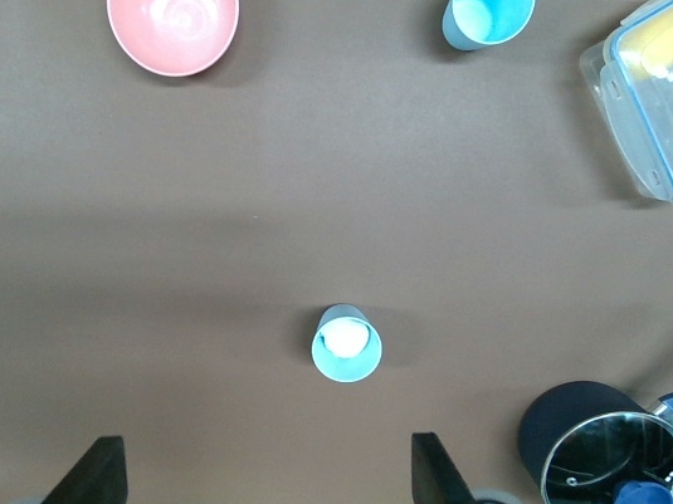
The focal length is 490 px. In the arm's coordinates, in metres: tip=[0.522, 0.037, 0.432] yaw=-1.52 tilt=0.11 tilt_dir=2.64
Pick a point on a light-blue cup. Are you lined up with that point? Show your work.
Light-blue cup: at (340, 368)
Spot straight below the gripper: (310, 237)
Error right in the image ≈ 0.035 m
Error up in the image ≈ -0.145 m
Image right, in the arm's axes = (cos(yaw), sin(yaw)) = (cos(-1.52), sin(-1.52)) = (0.051, -0.999)
Image up, in the arm's axes = (-sin(yaw), cos(yaw)) = (0.999, 0.051)
Move = error right * image right + error up * image up = 0.035 * (0.051, -0.999) + (-0.145) * (0.999, 0.051) = (-0.143, -0.042) m
Goal = tip + move = (0.522, 0.037) + (-0.143, -0.042) = (0.379, -0.005) m
Distance to move = sqrt((-0.143)^2 + (-0.042)^2) = 0.149 m
Lined up (within 0.02 m)? 0.149 >= 0.02, so no
